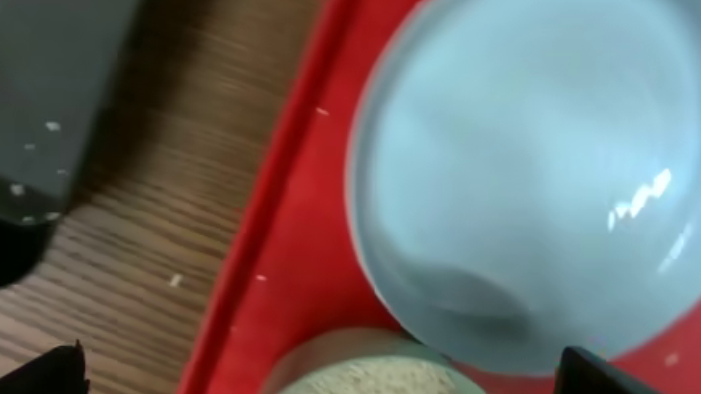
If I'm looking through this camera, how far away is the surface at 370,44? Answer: The surface at 370,44 sits about 20.9 cm away.
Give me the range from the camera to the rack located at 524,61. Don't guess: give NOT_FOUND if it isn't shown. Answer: NOT_FOUND
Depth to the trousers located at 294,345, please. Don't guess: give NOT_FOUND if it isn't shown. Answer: NOT_FOUND
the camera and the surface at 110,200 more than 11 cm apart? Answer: yes
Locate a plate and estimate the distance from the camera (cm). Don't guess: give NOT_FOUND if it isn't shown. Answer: 565,140, 23.4 cm
